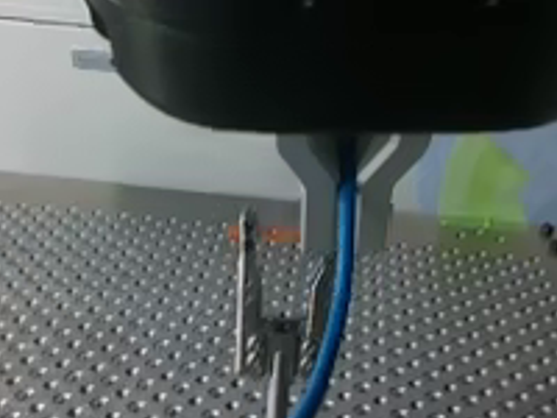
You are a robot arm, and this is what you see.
<question>Work out whether the point at (62, 112) or the point at (366, 355) is the more distant one.</question>
<answer>I think the point at (62, 112).</answer>
<question>What depth would a depth sensor at the camera report for the point at (371, 341)?</question>
<answer>0.525 meters, roughly.</answer>
<question>Find the depth of the point at (110, 71).</question>
<answer>The point at (110, 71) sits about 1.157 meters away.</answer>
<question>Distance of the point at (232, 399) from camera < 0.6 meters?</question>
<answer>yes</answer>
<question>What is the depth value of the point at (174, 157)?</question>
<answer>The depth is 1.195 meters.</answer>
<question>Length of the straight line joining the point at (62, 112) and the point at (366, 355)?</question>
<answer>Roughly 0.795 meters in a straight line.</answer>
<question>Any idea how far the point at (232, 399) is from the point at (371, 341)?</question>
<answer>Close to 0.107 meters.</answer>
<question>Need depth of the point at (421, 296) from the camera.</question>
<answer>The camera is 0.581 meters from the point at (421, 296).</answer>
